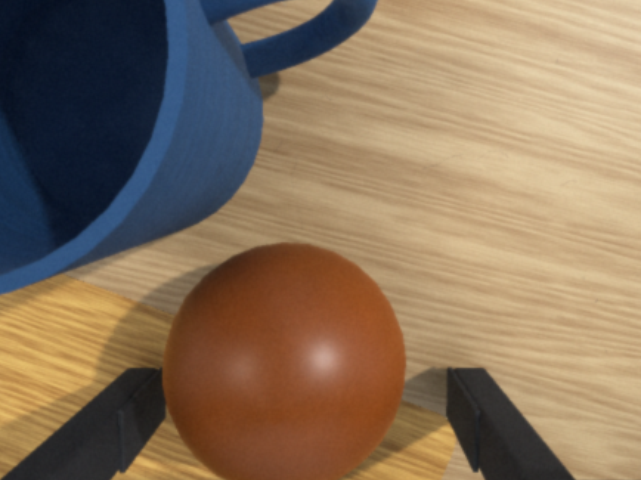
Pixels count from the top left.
Calculate the distance from the ball @ (284,368) to the mug @ (102,86).
a) 113 millimeters
b) 179 millimeters
c) 45 millimeters
d) 71 millimeters

a)

what depth is the mug @ (102,86) at
a) 71 millimeters
b) 107 millimeters
c) 246 millimeters
d) 162 millimeters

d)

What distance is there between the point at (421,429) and the point at (547,386)?
a) 120 millimeters
b) 48 millimeters
c) 76 millimeters
d) 189 millimeters

b)

The point at (175,92) or the ball @ (284,368), which one's closer?
a) the ball @ (284,368)
b) the point at (175,92)

b)

